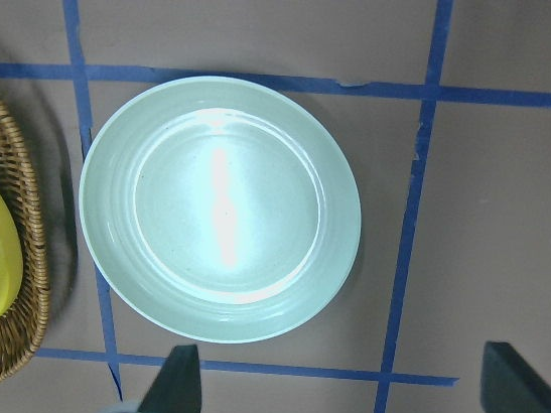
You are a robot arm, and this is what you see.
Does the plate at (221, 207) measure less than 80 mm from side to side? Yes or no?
no
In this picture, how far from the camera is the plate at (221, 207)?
346 mm
